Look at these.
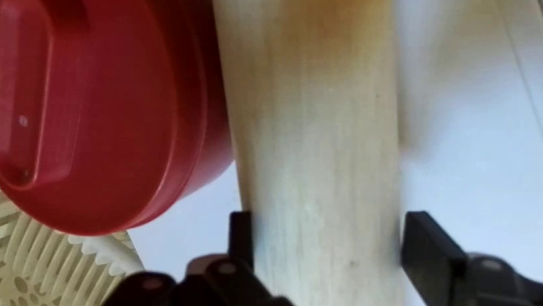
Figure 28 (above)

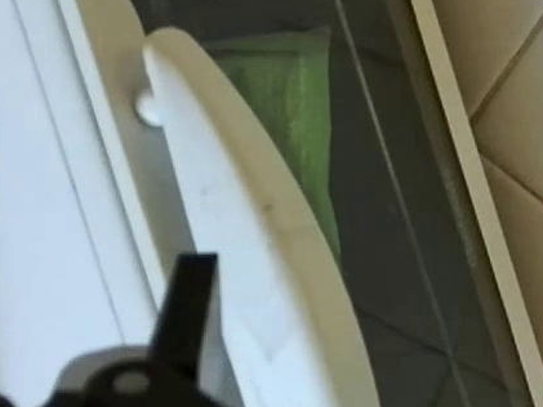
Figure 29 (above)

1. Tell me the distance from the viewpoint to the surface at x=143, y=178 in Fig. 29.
8.0 inches
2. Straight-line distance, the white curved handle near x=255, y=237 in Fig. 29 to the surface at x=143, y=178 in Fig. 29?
1.2 inches
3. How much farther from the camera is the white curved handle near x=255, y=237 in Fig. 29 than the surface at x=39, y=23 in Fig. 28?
1.2 inches
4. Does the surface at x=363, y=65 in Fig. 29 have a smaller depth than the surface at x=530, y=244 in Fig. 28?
no
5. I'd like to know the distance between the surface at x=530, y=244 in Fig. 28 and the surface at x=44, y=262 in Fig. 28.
21.2 inches
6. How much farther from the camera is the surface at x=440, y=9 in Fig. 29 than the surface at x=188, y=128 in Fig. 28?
8.1 inches
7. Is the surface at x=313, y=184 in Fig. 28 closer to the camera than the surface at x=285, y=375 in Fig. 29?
yes
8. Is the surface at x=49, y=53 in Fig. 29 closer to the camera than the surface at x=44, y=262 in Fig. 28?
yes
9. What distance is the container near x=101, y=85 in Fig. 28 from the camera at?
6.5 inches
